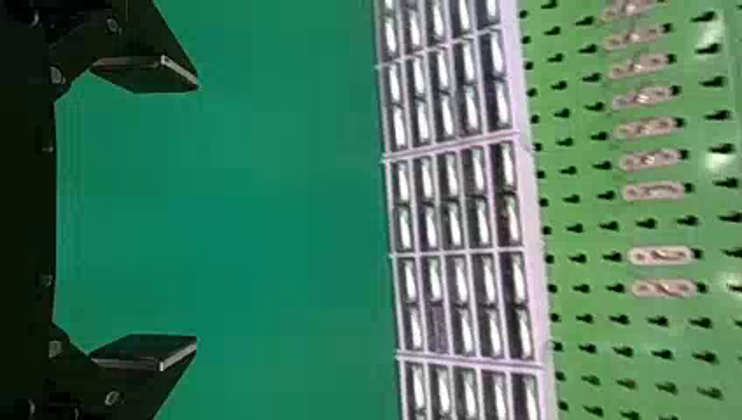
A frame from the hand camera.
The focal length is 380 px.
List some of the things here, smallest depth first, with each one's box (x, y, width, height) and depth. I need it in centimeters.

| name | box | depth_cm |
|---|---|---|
| shiny metal part | [516, 308, 18, 51] | 52.8 |
| shiny metal part | [452, 257, 17, 47] | 57.7 |
| shiny metal part | [446, 203, 16, 44] | 58.1 |
| green pegboard | [520, 0, 222, 420] | 59.2 |
| shiny metal part | [427, 259, 16, 44] | 60.1 |
| shiny metal part | [420, 158, 14, 42] | 61.2 |
| shiny metal part | [401, 261, 17, 42] | 62.3 |
| shiny metal part | [397, 206, 16, 44] | 62.3 |
| shiny metal part | [394, 163, 17, 40] | 63.5 |
| shiny metal part | [392, 107, 16, 42] | 64.1 |

